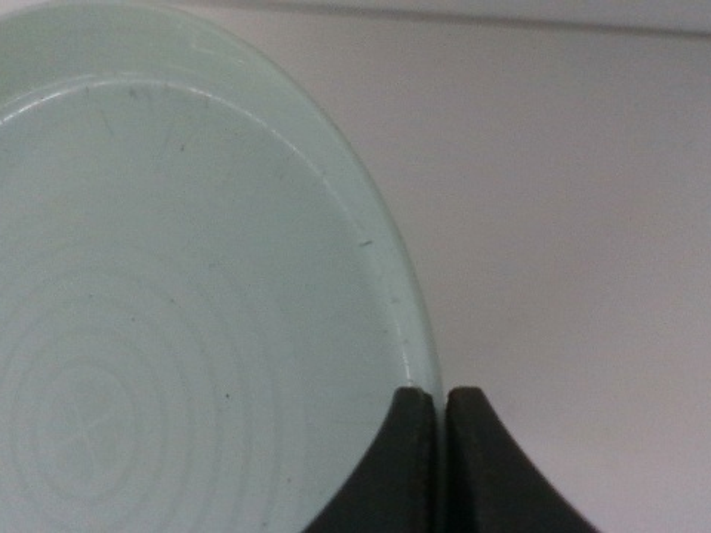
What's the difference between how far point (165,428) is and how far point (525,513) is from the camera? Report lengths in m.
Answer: 0.080
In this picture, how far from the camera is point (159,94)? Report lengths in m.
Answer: 0.156
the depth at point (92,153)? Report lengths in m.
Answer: 0.162
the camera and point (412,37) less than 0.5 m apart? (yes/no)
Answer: Yes.
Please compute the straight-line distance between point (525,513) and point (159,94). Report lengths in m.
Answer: 0.123
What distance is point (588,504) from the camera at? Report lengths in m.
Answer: 0.214
